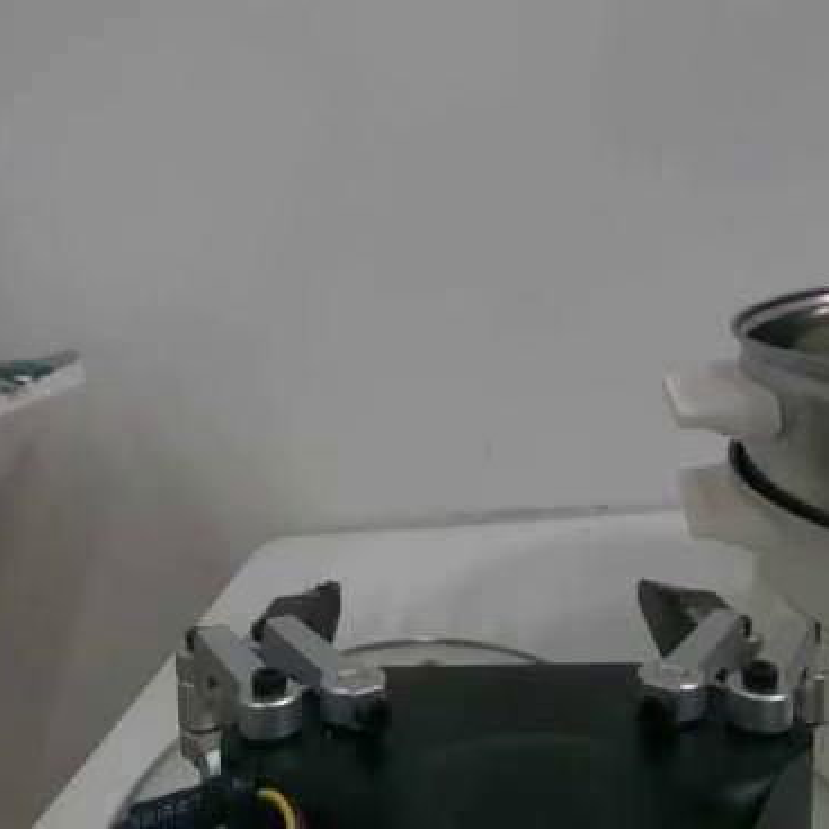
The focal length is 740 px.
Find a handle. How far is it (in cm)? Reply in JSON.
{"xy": [719, 402], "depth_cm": 34.0}
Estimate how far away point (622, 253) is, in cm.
64.7
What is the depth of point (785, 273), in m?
0.634
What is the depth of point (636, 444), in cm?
69.2
